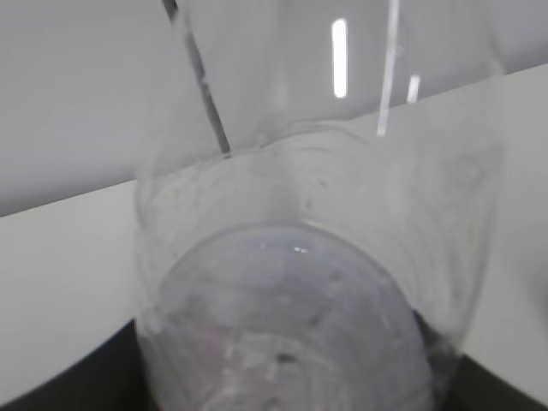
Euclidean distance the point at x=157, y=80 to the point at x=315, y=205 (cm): 15.0
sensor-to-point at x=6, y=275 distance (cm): 32.9
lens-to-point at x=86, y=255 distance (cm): 32.8
